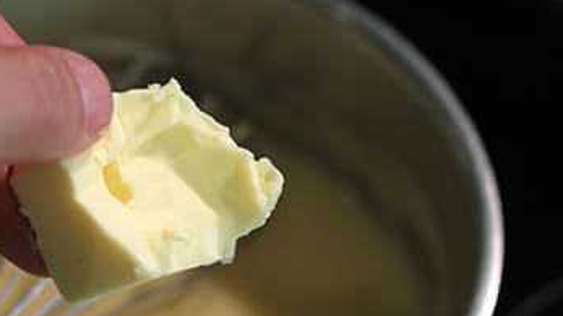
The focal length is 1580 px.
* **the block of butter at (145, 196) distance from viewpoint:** 346 millimeters
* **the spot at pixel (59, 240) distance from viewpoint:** 338 millimeters
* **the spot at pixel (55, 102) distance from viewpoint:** 316 millimeters
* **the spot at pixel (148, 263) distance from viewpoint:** 333 millimeters
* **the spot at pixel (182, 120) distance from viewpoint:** 349 millimeters
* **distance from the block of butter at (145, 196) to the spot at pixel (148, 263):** 19 millimeters
